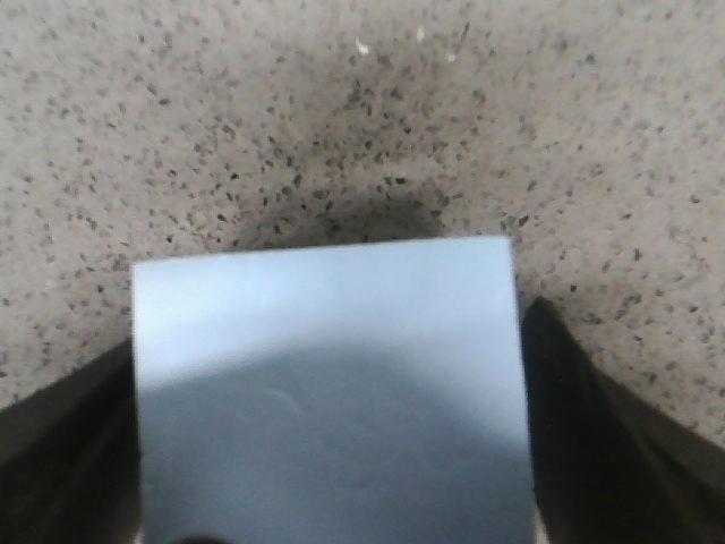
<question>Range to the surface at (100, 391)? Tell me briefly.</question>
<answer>Estimated at 3.1 inches.</answer>
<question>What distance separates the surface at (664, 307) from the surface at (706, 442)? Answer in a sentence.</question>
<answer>The distance is about 3.3 inches.</answer>
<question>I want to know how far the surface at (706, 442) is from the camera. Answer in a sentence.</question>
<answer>Its depth is about 2.9 inches.</answer>
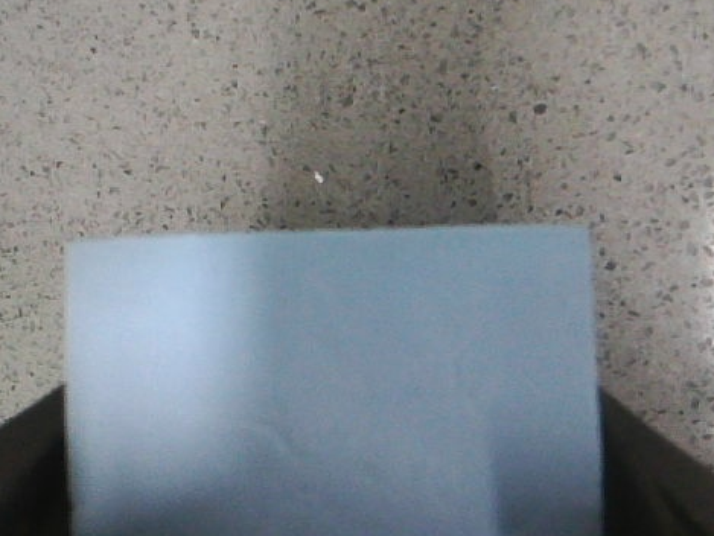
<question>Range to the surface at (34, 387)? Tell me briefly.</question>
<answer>Estimated at 10.3 inches.</answer>
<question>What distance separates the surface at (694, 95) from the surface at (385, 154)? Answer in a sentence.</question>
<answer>The distance is about 3.3 inches.</answer>
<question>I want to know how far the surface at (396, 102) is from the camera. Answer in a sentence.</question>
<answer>Its depth is about 8.6 inches.</answer>
